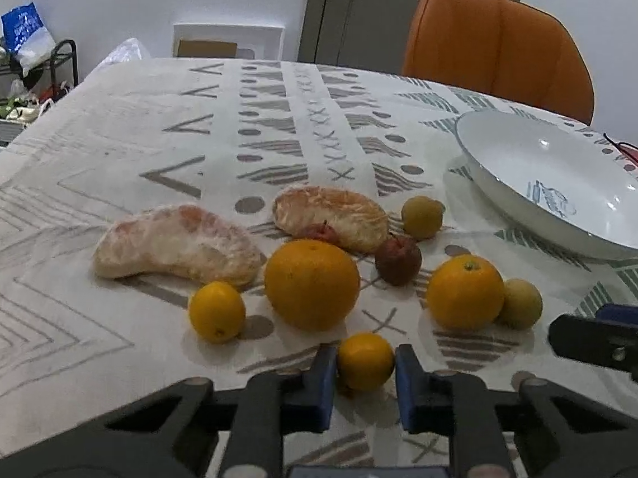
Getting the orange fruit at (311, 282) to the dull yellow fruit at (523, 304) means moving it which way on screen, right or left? right
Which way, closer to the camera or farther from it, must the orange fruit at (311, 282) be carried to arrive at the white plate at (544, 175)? farther
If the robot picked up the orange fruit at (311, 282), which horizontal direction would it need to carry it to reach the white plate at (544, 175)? right
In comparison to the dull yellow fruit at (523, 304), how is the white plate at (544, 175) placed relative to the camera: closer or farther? farther
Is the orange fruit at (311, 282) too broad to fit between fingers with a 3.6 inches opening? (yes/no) no
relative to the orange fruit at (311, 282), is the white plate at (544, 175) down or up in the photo up
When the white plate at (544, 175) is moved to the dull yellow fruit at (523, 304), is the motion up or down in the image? down
